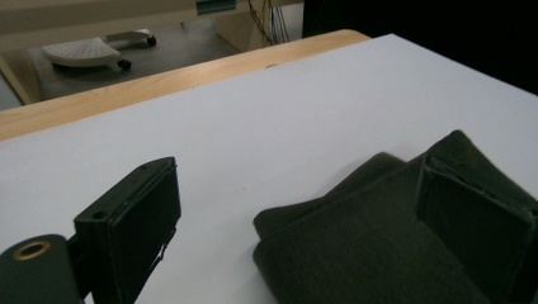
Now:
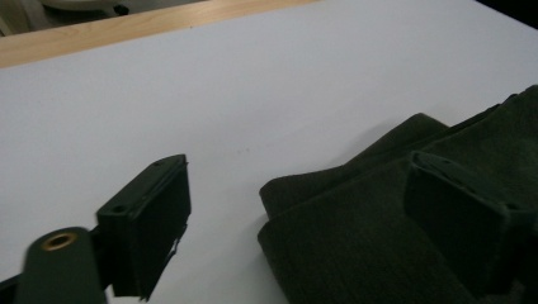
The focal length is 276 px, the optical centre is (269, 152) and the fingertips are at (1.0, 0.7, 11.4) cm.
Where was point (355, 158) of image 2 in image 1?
[333, 191]
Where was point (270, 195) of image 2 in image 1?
[262, 223]
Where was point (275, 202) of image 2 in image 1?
[265, 228]
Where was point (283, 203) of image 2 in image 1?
[272, 230]
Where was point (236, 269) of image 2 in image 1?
[234, 288]
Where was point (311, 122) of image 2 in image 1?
[295, 163]
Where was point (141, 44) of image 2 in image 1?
[152, 105]
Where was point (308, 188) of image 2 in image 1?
[292, 217]
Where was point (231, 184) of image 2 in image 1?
[229, 218]
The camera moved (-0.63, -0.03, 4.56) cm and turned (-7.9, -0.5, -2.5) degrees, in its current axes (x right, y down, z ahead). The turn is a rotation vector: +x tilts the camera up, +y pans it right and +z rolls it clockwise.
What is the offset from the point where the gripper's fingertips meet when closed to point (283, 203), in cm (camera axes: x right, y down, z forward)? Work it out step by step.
Match in image 1: (272, 230)
Lens distortion: small, but the shift is too small to rely on once the turn is undone
Depth by eye: about 15.4 cm
Right of the camera = (x - centre x) * depth / focal length = (283 - 269) * 15.4 / 276 = 0.8 cm
Down from the camera = (y - centre y) * depth / focal length = (203 - 152) * 15.4 / 276 = 2.8 cm
Offset = (right, down, depth) - fingertips = (0.8, 2.8, 15.4) - (1.0, 0.7, 11.4) = (-0.2, 2.1, 4.0) cm
Is that point where the fingertips would close? no
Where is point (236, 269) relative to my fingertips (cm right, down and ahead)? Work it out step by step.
Match in image 1: (234, 288)
Lens distortion: small
Without the rotation = (234, 288) rotated by (7.9, 0.5, 2.5) degrees = (234, 242)
Shift in y = 242 - 269 = -27 px
Pixels from centre = 242 - 152 = 90 px
Depth = (focal length * move down - pixels from centre * move ahead) / shift = (276 * (-0.03) - 90 * 4.56) / (-27) = (-8.28 - 410.4) / (-27) = -418.68 / (-27) = 15.5 cm
Right of the camera = (x - centre x) * depth / focal length = (236 - 269) * 15.5 / 276 = -1.9 cm
Down from the camera = (y - centre y) * depth / focal length = (269 - 152) * 15.5 / 276 = 6.6 cm
Offset = (right, down, depth) - fingertips = (-1.9, 6.6, 15.5) - (1.0, 0.7, 11.4) = (-2.9, 5.9, 4.1) cm
Is that point where the fingertips would close? no
